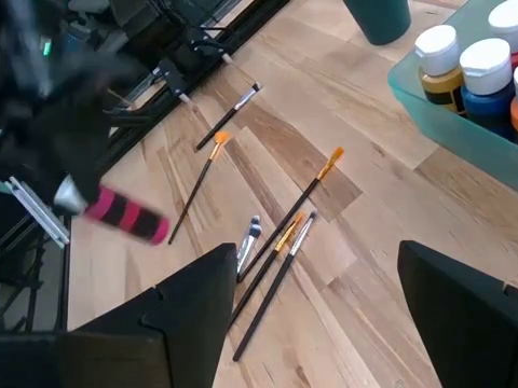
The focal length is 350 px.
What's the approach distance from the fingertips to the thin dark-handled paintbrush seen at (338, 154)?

0.262 meters

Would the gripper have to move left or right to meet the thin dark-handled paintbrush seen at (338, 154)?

right

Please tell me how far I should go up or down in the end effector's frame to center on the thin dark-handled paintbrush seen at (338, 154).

down by 0.035 meters

